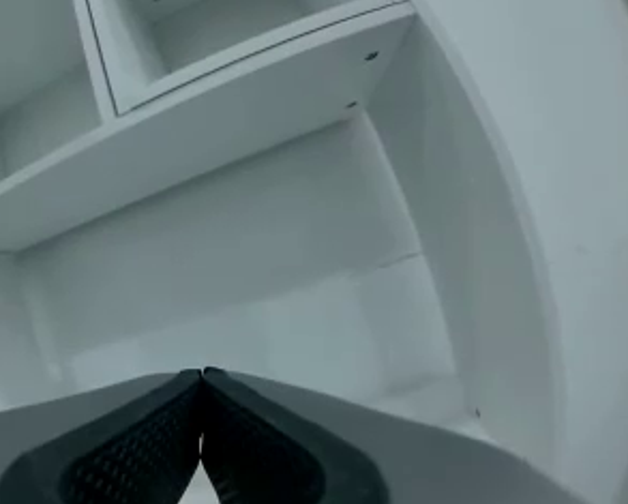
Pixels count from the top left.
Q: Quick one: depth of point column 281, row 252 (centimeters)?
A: I'd estimate 50.9 cm.
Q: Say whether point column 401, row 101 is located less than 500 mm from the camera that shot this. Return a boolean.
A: true
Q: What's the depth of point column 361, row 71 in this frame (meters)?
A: 0.332 m, roughly.
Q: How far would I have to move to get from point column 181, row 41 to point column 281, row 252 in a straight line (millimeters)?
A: Estimated: 411 mm.
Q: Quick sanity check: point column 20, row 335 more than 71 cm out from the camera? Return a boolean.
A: false
